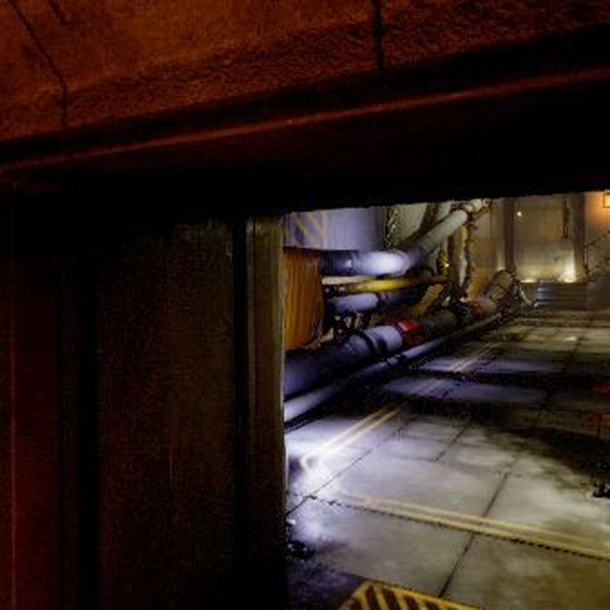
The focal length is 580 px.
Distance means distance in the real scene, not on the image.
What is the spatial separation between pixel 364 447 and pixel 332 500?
158 centimetres

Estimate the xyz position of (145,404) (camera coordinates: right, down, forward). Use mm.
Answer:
(-684, 416, 2514)

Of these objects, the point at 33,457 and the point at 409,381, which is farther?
the point at 409,381

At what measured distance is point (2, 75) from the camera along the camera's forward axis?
1.47 metres

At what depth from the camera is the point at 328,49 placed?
3.52ft

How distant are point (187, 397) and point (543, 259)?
31186mm

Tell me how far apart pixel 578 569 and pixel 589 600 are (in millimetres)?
384

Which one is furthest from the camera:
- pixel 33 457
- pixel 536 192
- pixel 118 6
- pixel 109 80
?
pixel 536 192

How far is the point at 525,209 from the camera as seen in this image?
1223 inches

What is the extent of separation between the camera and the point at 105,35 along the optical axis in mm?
1267

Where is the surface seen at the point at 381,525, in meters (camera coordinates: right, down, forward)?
(0.62, 1.79, 4.95)

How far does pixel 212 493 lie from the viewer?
116 inches

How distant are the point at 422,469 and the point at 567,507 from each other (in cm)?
143

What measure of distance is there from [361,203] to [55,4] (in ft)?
6.11

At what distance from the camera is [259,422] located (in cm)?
322

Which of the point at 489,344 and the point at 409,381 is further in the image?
the point at 489,344

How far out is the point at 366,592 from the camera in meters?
3.90

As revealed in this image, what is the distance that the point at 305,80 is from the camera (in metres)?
1.10

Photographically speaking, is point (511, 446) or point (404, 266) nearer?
point (511, 446)

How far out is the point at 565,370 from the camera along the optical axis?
11.8m

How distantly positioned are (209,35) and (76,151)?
60 cm

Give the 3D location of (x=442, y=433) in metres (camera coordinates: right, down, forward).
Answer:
(1.73, 1.59, 7.54)

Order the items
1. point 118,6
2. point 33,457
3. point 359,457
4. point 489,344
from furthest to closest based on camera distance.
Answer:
1. point 489,344
2. point 359,457
3. point 33,457
4. point 118,6
